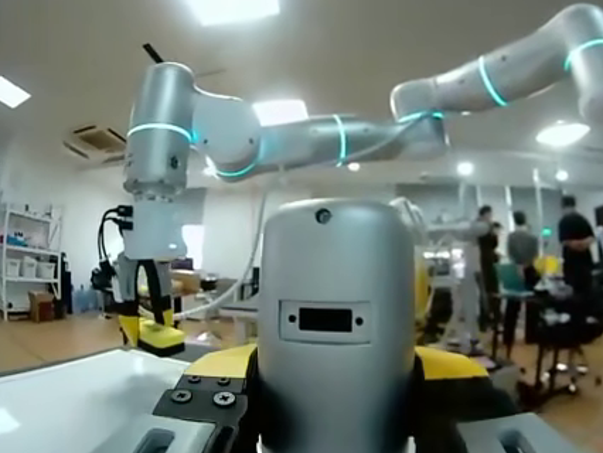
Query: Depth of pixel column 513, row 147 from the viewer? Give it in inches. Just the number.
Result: 134.4
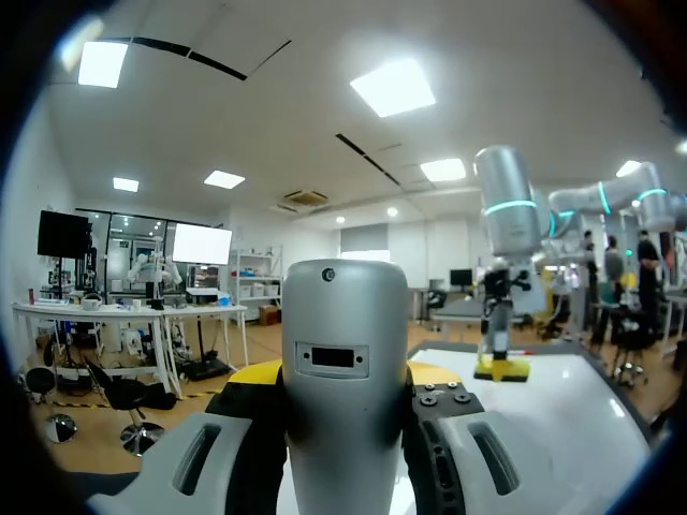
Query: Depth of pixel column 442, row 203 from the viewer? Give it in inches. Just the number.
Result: 165.0
